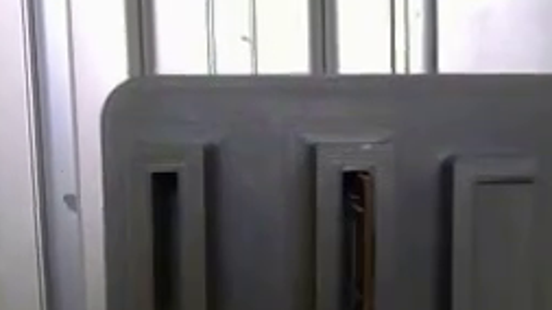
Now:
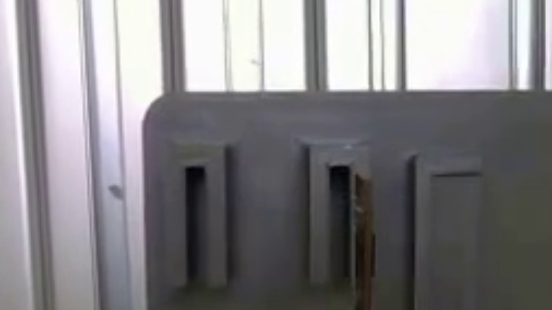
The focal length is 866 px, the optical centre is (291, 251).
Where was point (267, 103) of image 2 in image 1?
[261, 90]
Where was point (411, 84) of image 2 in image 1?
[443, 65]
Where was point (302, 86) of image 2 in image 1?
[305, 68]
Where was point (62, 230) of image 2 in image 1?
[1, 251]
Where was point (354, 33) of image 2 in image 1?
[372, 1]
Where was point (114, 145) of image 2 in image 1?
[68, 143]
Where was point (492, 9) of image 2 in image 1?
out of view
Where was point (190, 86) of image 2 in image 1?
[163, 68]
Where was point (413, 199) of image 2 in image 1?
[449, 213]
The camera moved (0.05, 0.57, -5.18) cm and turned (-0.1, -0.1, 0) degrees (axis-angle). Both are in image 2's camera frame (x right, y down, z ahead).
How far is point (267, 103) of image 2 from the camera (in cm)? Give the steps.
Same point in image 1: (261, 90)
Lens distortion: small
With the camera's turn undone = (261, 90) rotated by (0.1, 0.1, 0) degrees = (263, 88)
Disparity in y = 88 - 103 = -15 px
Pixels from centre = 88 - 251 = -163 px
Depth = (focal length * move down - pixels from centre * move ahead) / disparity = (866 * 0.57 - (-163) * (-5.18)) / (-15) = (493.62 - 844.34) / (-15) = -350.72 / (-15) = 23.4 cm
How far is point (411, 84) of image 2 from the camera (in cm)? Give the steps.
Same point in image 1: (443, 65)
Lens distortion: small
With the camera's turn undone = (443, 65) rotated by (0.1, 0.1, 0) degrees = (445, 63)
Disparity in x = 445 - 411 = 34 px
Pixels from centre = 445 - 291 = 154 px
Depth = (focal length * move right - pixels from centre * move ahead) / disparity = (866 * 0.05 - 154 * (-5.18)) / 34 = (43.3 - (-797.72)) / 34 = 841.02 / 34 = 24.7 cm
